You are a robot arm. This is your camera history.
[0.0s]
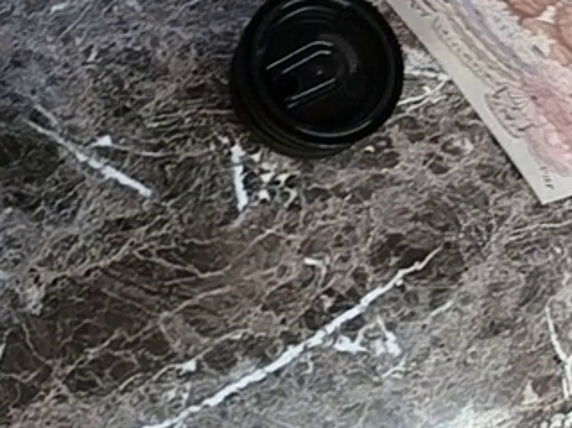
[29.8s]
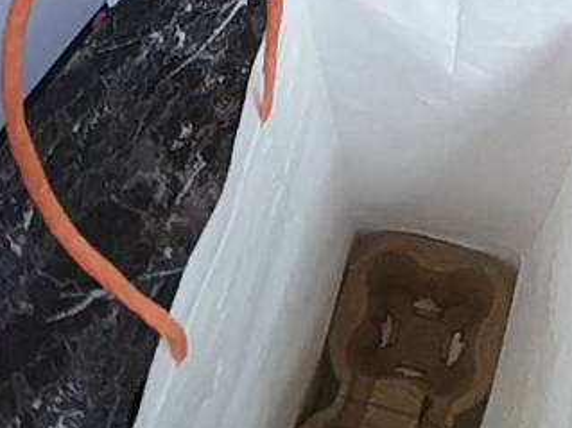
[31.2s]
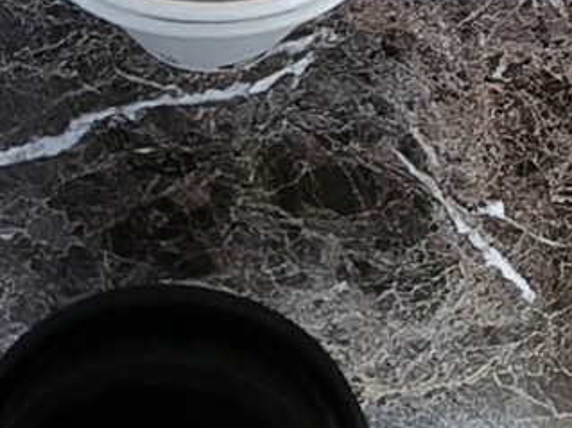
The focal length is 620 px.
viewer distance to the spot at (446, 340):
23.8 cm
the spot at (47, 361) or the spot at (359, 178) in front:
The spot at (47, 361)
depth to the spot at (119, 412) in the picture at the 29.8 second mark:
41.5 cm
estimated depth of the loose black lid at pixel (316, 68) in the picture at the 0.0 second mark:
33.4 cm
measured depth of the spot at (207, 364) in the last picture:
10.7 cm
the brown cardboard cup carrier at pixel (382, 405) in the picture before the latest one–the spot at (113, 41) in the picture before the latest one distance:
42.4 cm
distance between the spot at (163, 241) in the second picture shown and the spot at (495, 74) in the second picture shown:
31.6 cm
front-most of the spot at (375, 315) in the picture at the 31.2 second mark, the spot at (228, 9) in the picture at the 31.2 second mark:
The spot at (228, 9) in the picture at the 31.2 second mark
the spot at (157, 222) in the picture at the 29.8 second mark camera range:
47.6 cm
